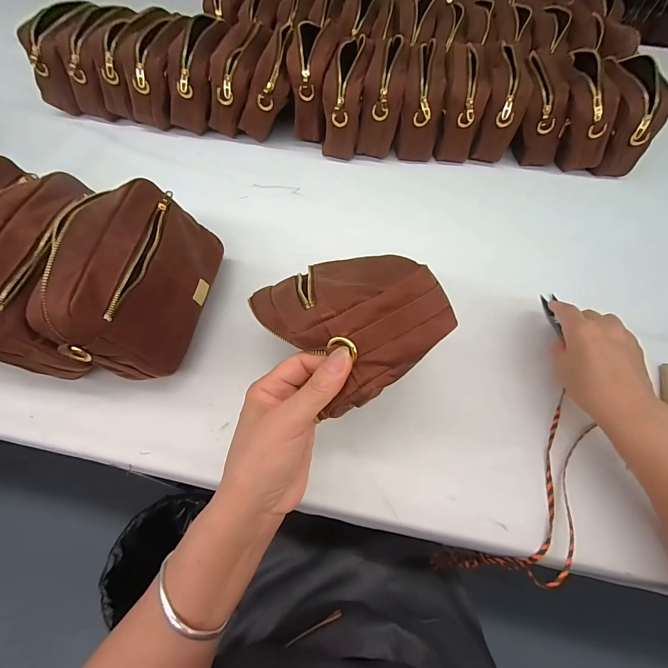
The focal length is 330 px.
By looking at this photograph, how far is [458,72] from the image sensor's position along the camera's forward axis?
1.656 ft

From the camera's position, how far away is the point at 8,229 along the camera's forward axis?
291mm

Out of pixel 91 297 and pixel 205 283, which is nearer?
pixel 91 297

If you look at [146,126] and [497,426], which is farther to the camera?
[146,126]

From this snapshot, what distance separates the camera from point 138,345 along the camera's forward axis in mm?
296

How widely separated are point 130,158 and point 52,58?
0.202 metres

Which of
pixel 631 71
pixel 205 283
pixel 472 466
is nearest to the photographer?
pixel 472 466

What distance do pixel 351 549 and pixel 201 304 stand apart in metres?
0.393

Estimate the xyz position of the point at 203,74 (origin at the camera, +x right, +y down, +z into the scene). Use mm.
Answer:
(-205, -407, 523)

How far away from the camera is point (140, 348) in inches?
11.73

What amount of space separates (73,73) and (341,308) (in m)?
0.671

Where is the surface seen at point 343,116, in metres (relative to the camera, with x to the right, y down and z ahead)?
(0.015, -0.331, 0.509)

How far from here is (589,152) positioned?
0.543 meters

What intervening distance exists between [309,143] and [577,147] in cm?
44.7

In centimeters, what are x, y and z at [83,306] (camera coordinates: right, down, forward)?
(-19.2, -2.1, 25.7)

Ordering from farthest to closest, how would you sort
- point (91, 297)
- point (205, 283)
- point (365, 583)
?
point (365, 583), point (205, 283), point (91, 297)

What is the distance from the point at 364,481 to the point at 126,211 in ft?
1.093

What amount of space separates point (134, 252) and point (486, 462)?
0.379 meters

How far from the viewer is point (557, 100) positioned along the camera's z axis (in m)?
0.512

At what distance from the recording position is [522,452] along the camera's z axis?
0.326 metres

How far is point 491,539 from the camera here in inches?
11.30

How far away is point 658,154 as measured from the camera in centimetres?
105.4

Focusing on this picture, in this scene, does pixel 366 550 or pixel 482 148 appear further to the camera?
pixel 482 148
